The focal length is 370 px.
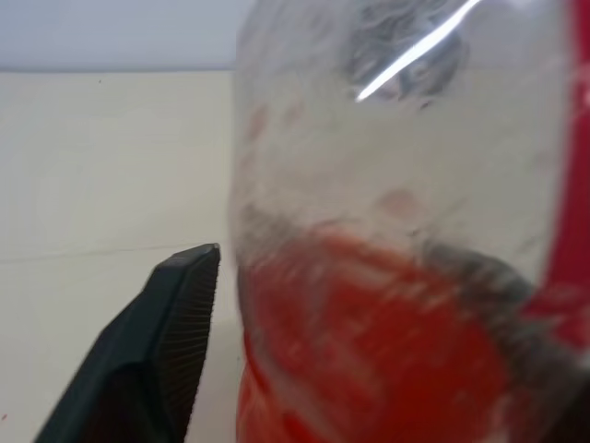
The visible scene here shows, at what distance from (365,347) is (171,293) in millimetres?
49

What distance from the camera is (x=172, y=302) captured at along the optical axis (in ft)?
0.22

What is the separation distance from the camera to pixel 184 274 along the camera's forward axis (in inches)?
2.99

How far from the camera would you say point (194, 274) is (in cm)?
7.9

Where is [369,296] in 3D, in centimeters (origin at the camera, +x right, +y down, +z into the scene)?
(2.0, 2.0, 10.0)

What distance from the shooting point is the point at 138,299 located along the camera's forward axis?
68 millimetres

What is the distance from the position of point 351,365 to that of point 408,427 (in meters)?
0.02

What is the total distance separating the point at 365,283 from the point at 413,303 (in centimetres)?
1.4

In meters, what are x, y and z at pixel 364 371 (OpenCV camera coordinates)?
(0.017, 0.036, 0.088)

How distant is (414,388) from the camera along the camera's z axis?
0.08 meters

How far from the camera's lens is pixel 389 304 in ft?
0.33

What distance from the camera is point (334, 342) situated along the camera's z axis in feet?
0.29

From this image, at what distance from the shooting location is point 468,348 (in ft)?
0.28

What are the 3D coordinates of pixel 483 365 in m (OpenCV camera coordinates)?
(0.043, 0.033, 0.082)

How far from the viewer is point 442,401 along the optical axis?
0.262ft
